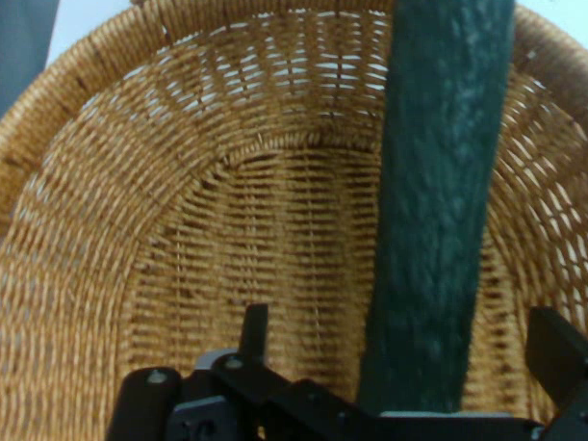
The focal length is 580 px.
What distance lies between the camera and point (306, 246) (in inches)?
10.84

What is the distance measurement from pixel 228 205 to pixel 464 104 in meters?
0.140

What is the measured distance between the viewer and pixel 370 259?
269 mm

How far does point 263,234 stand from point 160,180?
0.186 feet

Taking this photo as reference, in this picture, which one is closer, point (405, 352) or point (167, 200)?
point (405, 352)

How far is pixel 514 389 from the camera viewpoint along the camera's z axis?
24.2 cm

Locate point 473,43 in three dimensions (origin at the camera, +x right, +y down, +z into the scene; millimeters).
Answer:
(54, -53, 175)

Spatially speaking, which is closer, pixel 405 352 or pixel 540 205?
pixel 405 352

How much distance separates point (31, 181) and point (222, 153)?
87 millimetres

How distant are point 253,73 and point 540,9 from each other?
0.164m

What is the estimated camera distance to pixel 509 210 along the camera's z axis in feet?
0.832

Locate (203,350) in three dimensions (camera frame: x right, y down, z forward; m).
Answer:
(-0.041, 0.059, 0.267)

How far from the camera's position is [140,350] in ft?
0.880

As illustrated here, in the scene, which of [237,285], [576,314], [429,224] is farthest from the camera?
[237,285]

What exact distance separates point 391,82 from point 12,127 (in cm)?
14.9

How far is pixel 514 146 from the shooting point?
0.245m

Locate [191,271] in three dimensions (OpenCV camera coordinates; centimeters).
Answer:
(-4.9, 2.4, 27.9)

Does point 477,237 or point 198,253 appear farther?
point 198,253

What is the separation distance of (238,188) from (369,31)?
9.6 cm

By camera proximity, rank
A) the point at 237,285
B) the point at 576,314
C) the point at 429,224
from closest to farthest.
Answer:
the point at 429,224 < the point at 576,314 < the point at 237,285

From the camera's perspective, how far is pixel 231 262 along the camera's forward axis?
277 millimetres

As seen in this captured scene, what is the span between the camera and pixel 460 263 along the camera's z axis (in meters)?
0.184

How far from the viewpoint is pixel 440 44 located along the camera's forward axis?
0.581 ft
